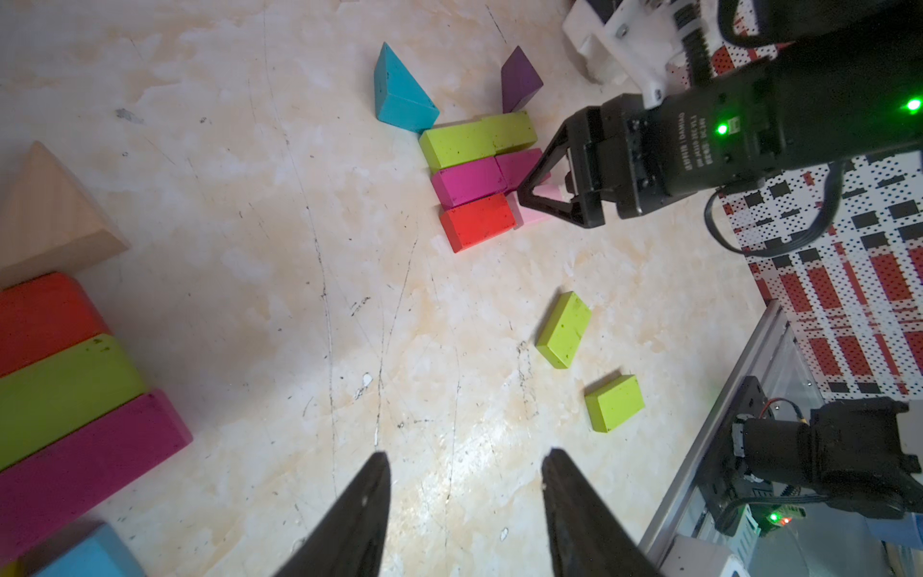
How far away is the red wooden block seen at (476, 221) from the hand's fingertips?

~18.7 centimetres.

